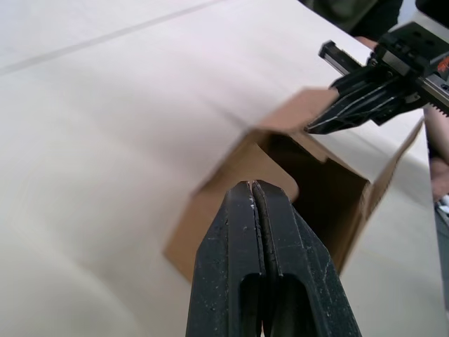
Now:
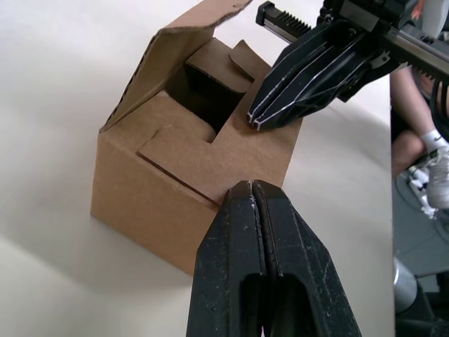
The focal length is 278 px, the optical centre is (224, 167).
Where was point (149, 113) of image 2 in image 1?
hidden
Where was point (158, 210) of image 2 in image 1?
hidden
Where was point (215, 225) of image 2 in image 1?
on the gripper
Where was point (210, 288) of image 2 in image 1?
on the gripper
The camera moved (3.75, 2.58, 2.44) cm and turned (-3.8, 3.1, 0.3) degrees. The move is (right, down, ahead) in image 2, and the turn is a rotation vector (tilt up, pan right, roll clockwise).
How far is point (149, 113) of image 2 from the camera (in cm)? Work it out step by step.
In image 1: hidden, so can't triangulate
Depth by eye ≈ 10.5 cm
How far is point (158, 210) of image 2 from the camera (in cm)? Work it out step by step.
In image 1: hidden, so can't triangulate
Depth by eye ≈ 10.5 cm
